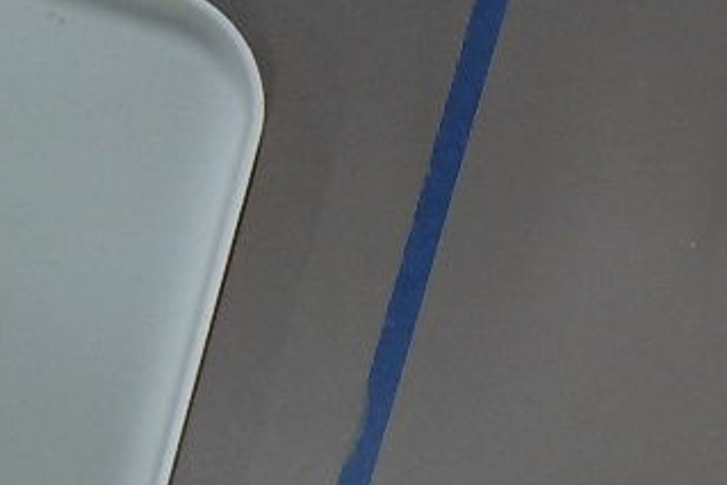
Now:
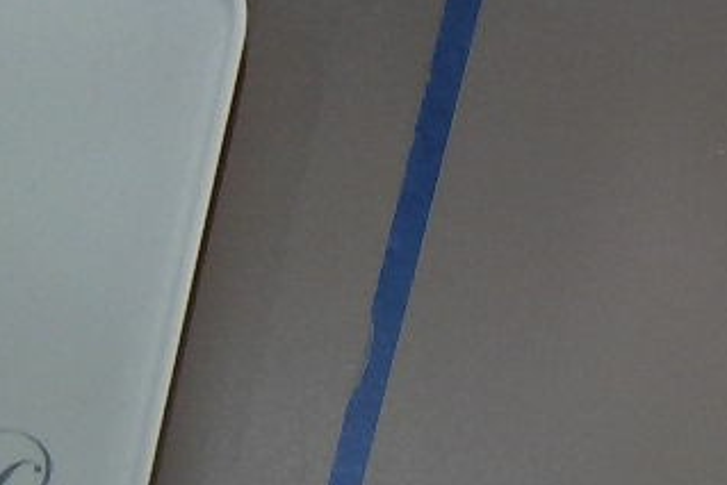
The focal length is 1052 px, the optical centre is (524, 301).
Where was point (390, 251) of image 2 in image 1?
[387, 329]
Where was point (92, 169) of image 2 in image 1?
[111, 247]
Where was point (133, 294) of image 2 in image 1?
[144, 364]
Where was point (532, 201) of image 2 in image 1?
[518, 286]
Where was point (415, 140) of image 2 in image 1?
[413, 227]
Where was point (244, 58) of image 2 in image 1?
[258, 148]
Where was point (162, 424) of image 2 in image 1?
out of view
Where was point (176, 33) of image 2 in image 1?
[196, 124]
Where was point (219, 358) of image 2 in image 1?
[223, 425]
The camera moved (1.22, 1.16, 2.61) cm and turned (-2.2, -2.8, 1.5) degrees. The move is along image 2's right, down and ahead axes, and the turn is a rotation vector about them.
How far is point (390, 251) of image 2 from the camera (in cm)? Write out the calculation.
Same point in image 1: (387, 329)
Lens distortion: small
Corrected for the turn = (387, 329) rotated by (2.2, 2.8, -1.5) degrees = (439, 291)
Disparity in x = 439 - 390 = 49 px
Pixels from centre = 439 - 524 = -85 px
Depth = (focal length · move right - pixels from centre · move ahead) / disparity = (1052 · 1.22 - (-85) · 2.61) / 49 = (1283.44 - (-221.85)) / 49 = 1505.29 / 49 = 30.7 cm
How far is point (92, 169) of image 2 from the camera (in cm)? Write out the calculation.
Same point in image 1: (111, 247)
Lens distortion: small
Corrected for the turn = (111, 247) rotated by (2.2, 2.8, -1.5) degrees = (167, 218)
Disparity in x = 167 - 92 = 75 px
Pixels from centre = 167 - 524 = -357 px
Depth = (focal length · move right - pixels from centre · move ahead) / disparity = (1052 · 1.22 - (-357) · 2.61) / 75 = (1283.44 - (-931.77)) / 75 = 2215.21 / 75 = 29.5 cm
